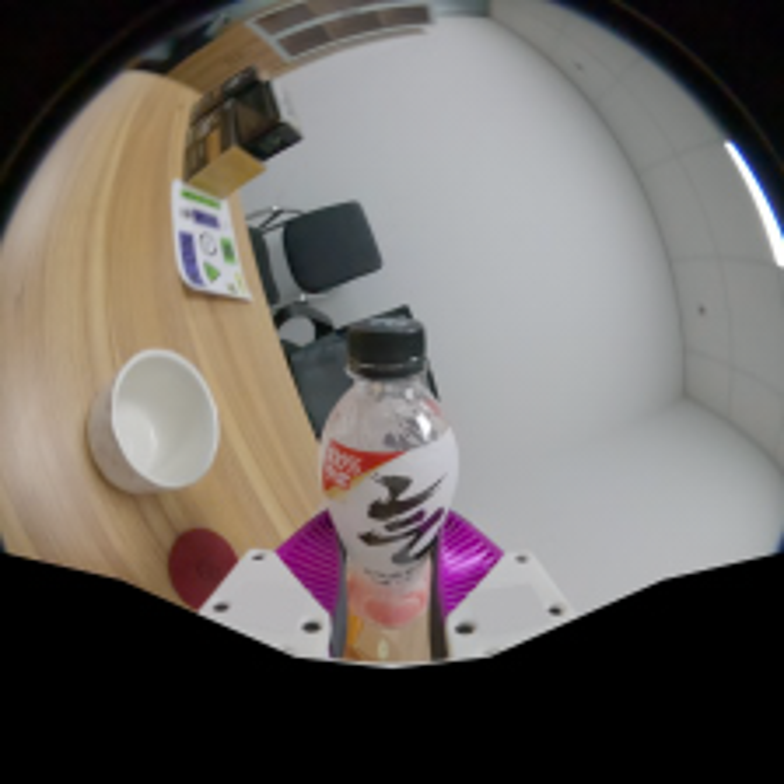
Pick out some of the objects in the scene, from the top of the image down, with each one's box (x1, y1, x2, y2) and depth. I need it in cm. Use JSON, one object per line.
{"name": "white printed paper", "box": [172, 178, 252, 301], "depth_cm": 32.2}
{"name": "black chair", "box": [245, 203, 382, 322], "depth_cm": 119.9}
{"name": "black chair", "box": [280, 304, 413, 438], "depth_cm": 101.9}
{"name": "white cup", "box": [88, 350, 220, 494], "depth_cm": 20.0}
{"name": "dark red coaster", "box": [168, 528, 238, 609], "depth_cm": 19.8}

